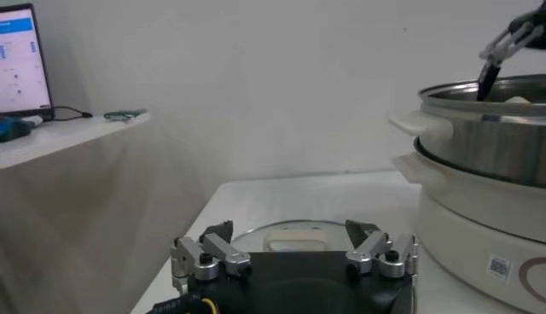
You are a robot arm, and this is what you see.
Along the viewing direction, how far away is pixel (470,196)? 0.291 m
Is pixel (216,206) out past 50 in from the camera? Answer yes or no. no
